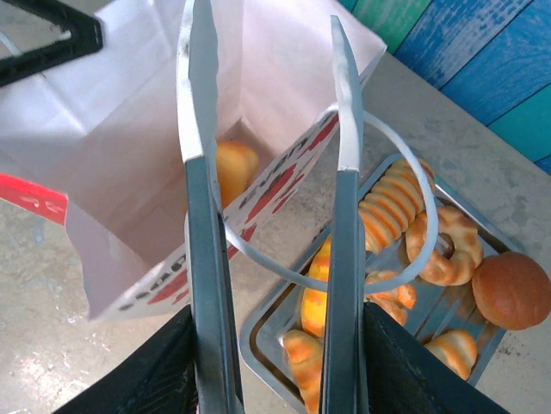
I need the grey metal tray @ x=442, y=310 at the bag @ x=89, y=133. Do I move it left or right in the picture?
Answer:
left
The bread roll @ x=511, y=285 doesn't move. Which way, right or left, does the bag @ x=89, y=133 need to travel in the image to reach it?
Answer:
right
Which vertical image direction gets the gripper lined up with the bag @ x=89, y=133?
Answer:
up
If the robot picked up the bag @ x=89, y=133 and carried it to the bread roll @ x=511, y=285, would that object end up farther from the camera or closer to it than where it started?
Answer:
farther
